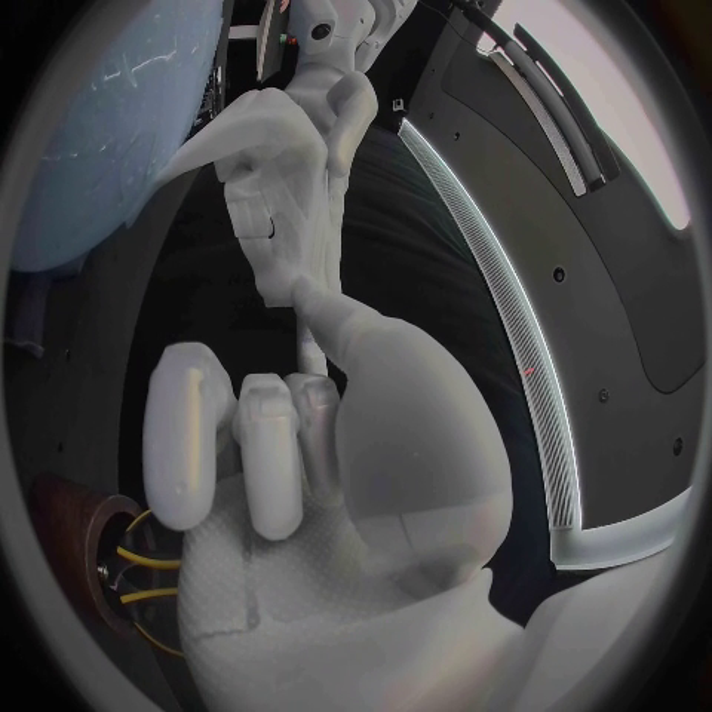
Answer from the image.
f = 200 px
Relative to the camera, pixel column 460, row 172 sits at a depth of 127.1 cm.
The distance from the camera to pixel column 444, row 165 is 139.3 cm.
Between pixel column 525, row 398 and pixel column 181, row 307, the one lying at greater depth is pixel column 525, row 398.
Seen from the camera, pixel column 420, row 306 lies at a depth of 84.1 cm.
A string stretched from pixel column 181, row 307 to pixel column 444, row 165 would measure 208.8 cm.
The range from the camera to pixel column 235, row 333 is 53.3 cm.
